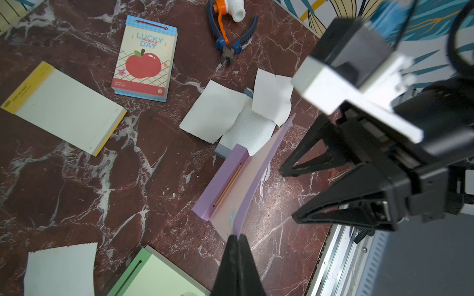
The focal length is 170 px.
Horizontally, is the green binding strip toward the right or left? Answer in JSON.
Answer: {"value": "left"}
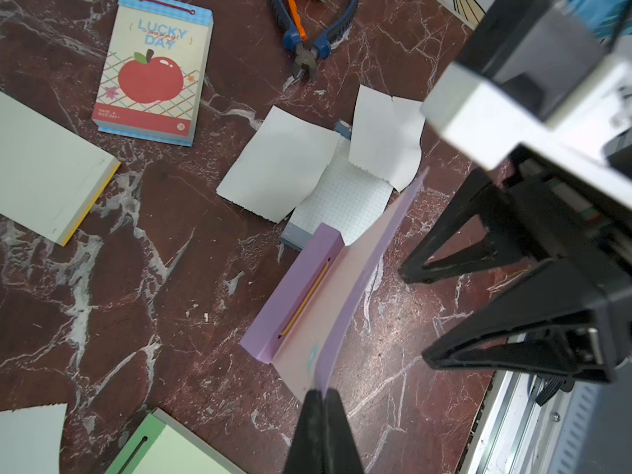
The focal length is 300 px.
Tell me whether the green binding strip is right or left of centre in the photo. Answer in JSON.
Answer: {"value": "left"}
